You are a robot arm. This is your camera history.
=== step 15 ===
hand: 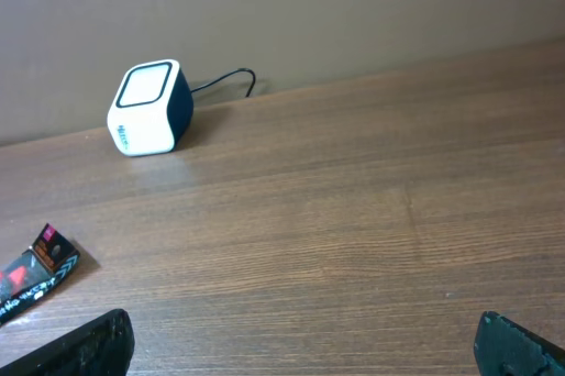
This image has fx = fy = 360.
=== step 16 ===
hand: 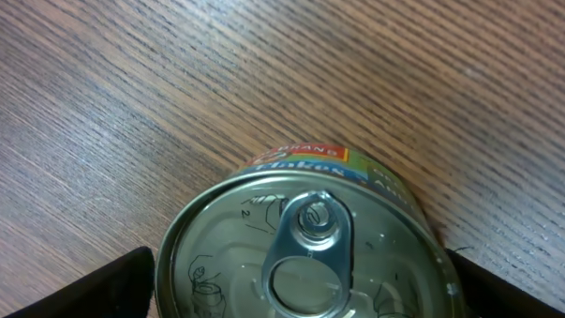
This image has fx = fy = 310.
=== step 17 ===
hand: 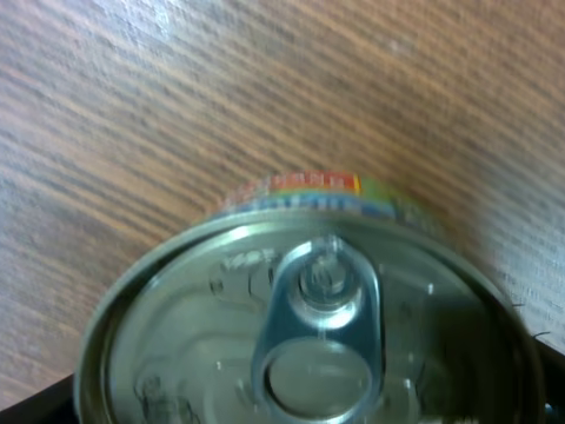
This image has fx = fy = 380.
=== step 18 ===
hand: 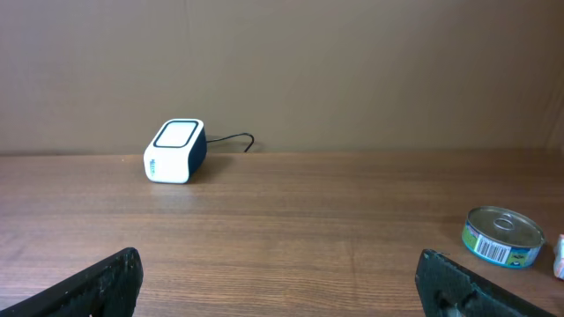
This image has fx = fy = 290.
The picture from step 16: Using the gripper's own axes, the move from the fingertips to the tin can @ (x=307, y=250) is 0 cm to the right, 2 cm up and 2 cm back.
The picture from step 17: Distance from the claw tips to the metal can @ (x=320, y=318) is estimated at 4 cm.
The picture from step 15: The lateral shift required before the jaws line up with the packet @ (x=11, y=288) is 26 cm to the left.
